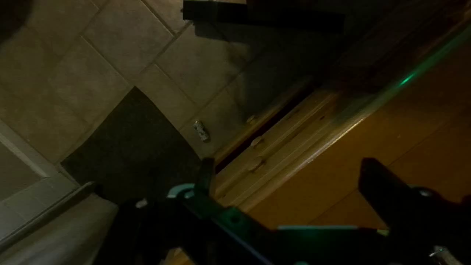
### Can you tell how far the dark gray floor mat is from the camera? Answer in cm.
I'd say 140.7 cm.

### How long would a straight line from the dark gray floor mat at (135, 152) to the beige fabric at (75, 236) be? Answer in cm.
Roughly 47.1 cm in a straight line.

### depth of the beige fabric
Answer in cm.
I'd say 107.6 cm.

